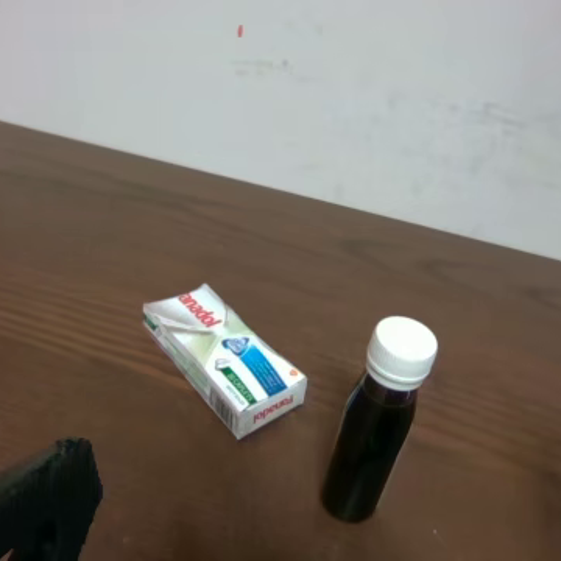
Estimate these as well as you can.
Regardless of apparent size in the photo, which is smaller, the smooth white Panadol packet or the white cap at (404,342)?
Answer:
white cap
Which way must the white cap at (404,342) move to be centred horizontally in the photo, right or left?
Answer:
left
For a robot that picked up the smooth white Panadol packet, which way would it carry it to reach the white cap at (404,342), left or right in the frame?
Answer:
right
